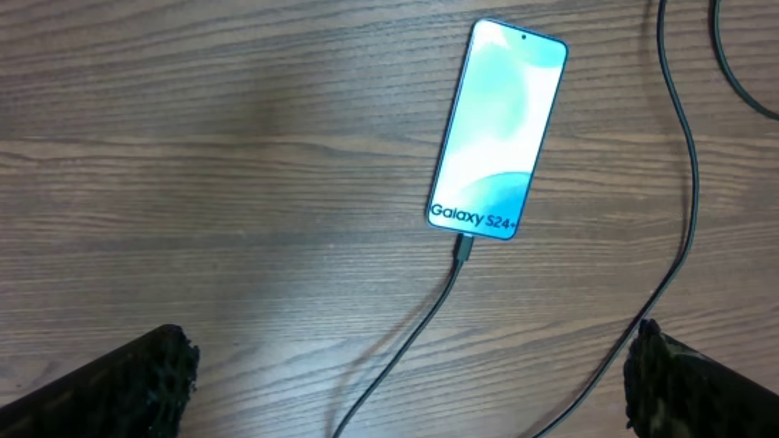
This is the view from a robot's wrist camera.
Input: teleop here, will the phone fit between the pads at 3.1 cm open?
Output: no
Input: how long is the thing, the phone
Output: 15.8 cm
